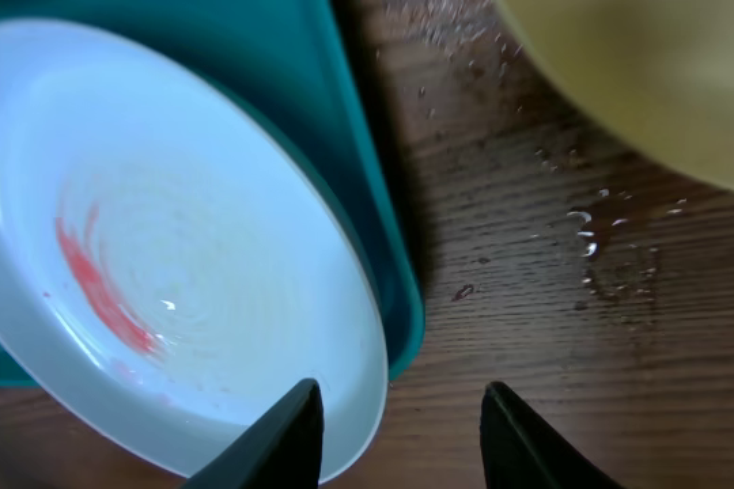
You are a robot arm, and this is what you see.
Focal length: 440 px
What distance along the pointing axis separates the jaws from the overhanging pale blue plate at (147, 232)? About 8.4 centimetres.
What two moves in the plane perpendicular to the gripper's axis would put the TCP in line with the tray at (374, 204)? Left 0.8 centimetres and up 2.3 centimetres.
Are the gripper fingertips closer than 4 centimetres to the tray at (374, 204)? No.
